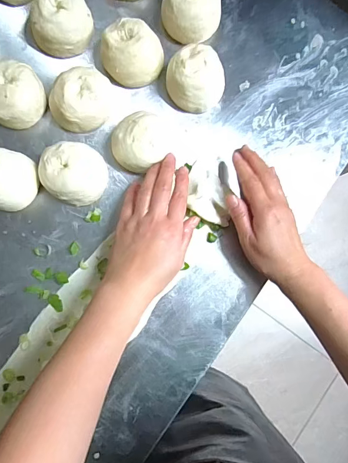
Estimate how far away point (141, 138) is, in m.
0.39
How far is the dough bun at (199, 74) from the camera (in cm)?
44.2
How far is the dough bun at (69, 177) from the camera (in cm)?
42.2
